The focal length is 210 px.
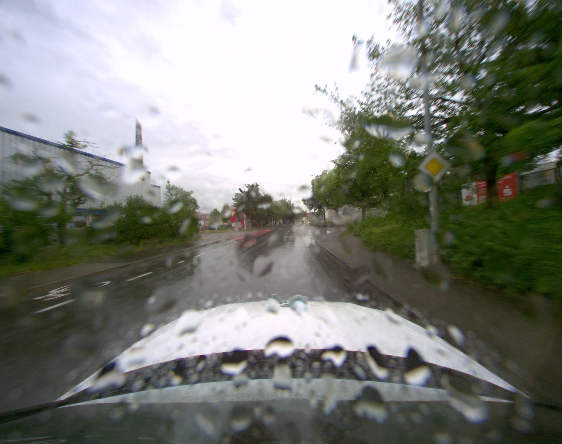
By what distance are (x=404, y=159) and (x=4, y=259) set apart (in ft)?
44.8

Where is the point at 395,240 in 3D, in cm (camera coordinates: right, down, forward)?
(396, 71, 754)

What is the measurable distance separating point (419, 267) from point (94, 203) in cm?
1732

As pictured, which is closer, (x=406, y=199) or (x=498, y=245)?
(x=498, y=245)

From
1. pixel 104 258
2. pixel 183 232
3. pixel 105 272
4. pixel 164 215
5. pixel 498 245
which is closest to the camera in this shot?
pixel 498 245

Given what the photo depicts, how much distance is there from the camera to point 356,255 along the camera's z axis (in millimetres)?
8045

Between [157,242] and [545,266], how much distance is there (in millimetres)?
15703

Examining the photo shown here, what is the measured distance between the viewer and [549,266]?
9.76 ft

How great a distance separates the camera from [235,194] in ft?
147

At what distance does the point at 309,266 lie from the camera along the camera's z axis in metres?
7.18

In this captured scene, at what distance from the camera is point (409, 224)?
24.7 feet

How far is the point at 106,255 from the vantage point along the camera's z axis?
9315 millimetres

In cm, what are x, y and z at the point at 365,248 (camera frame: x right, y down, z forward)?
(383, 128, 1002)

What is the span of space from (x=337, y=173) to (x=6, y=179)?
18248 millimetres

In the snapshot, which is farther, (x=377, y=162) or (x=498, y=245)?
(x=377, y=162)

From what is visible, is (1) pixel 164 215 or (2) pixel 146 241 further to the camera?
(1) pixel 164 215

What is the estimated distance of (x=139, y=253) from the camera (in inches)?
481

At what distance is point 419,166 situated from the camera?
5.05 m

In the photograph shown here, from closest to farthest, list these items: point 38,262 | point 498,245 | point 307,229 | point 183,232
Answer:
point 498,245 → point 38,262 → point 183,232 → point 307,229

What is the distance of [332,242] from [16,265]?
13.5 m

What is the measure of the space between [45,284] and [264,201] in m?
40.6

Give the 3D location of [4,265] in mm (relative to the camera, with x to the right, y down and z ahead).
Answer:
(-9127, 1426, 6829)

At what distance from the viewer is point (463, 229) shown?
4789 mm
